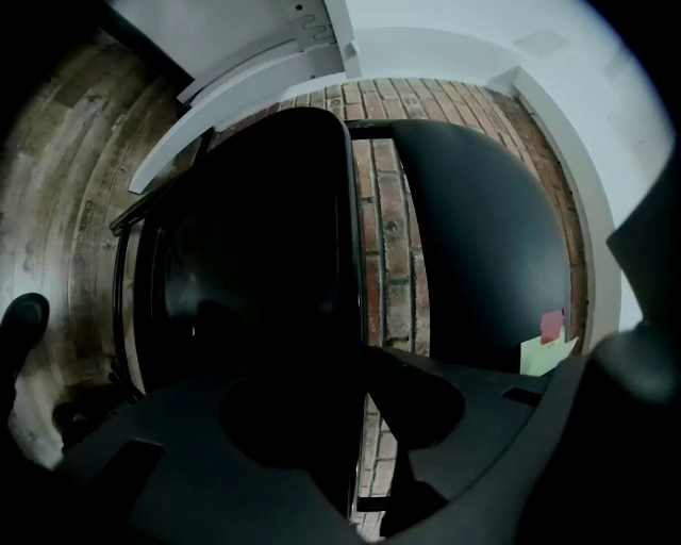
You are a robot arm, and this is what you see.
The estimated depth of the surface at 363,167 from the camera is 33.9 cm.
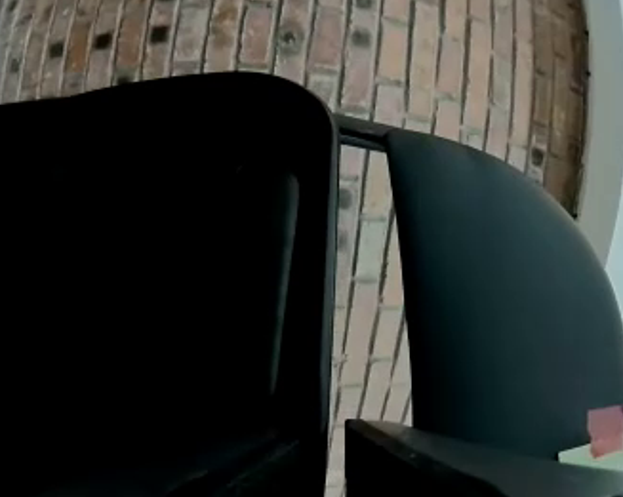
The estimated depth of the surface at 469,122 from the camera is 48.9 cm.
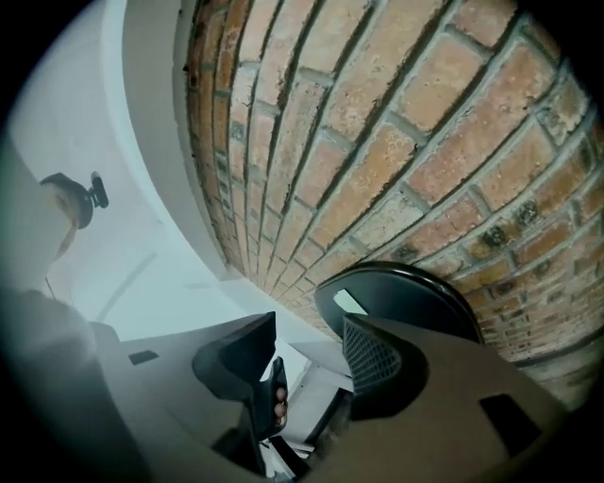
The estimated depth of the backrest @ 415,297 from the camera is 16.0 cm.
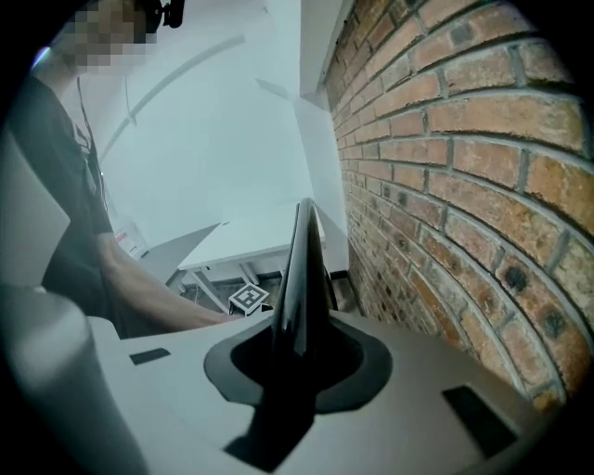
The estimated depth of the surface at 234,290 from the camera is 141.5 cm.
